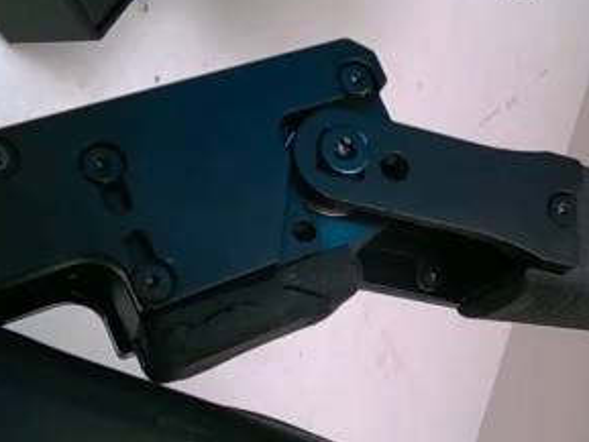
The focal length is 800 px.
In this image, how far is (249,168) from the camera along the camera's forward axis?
0.088 metres

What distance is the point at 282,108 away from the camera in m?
0.091

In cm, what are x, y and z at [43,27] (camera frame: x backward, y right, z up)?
(-24.3, -7.0, 5.5)

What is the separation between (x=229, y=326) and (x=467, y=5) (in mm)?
534

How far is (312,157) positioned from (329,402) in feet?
1.290

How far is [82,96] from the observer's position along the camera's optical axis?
28.8 centimetres

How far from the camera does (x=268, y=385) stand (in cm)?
40.4

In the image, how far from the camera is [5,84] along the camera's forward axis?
0.262 metres

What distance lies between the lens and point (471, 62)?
1.958ft

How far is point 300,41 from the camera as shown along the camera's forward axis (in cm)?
39.9

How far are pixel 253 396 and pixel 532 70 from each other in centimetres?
46.9

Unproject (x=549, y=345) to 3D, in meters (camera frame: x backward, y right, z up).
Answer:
(-1.017, 0.335, -0.163)

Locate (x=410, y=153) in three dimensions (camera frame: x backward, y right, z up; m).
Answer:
(-0.090, 0.013, 0.008)

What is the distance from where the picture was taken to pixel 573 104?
34.40 inches

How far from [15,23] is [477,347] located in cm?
53.5

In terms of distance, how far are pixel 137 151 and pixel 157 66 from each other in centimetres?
24.0

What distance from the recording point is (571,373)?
982 mm
